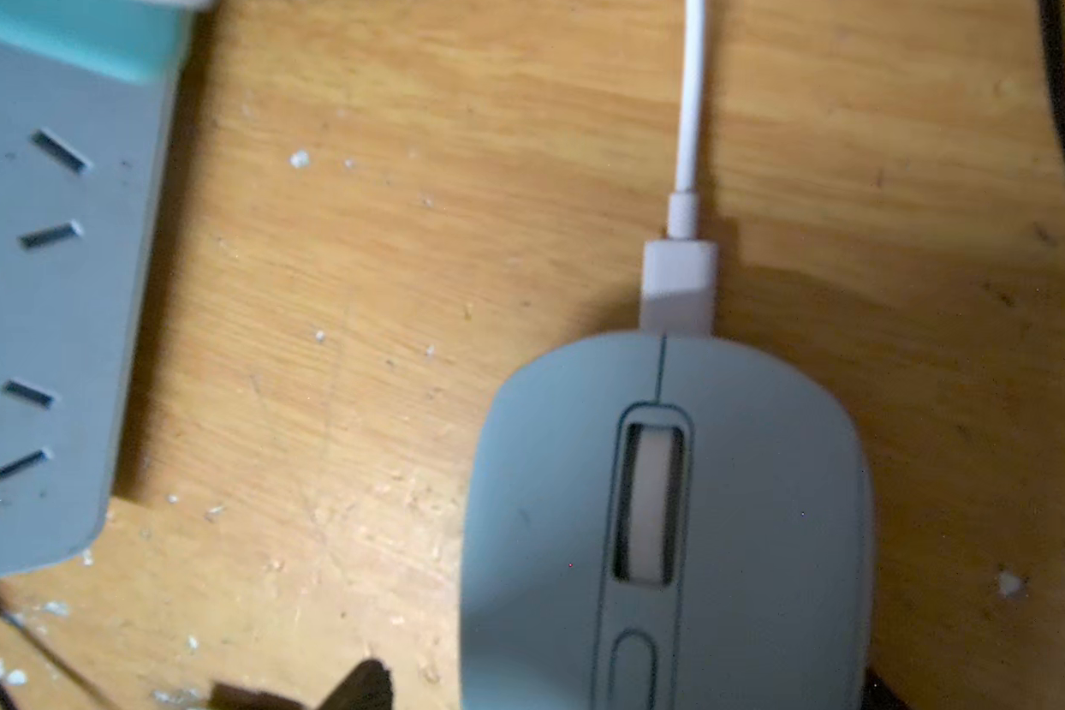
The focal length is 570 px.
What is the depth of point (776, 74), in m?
0.090
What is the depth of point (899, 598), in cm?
9.4
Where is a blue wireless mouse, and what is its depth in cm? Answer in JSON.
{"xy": [693, 623], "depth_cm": 6.8}
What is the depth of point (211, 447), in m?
0.125
